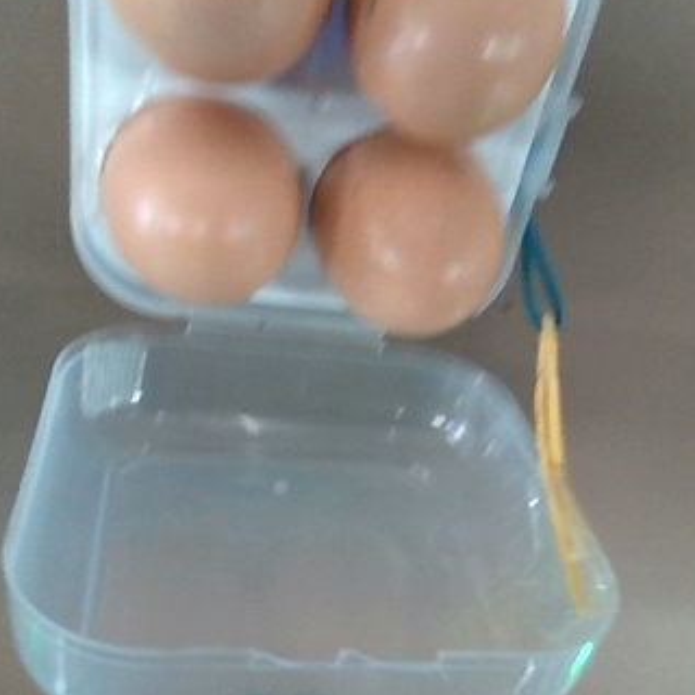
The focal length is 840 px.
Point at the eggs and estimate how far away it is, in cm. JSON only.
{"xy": [205, 194], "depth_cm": 16.1}
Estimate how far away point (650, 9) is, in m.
0.20
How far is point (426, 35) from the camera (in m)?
0.15
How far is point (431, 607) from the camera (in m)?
0.21
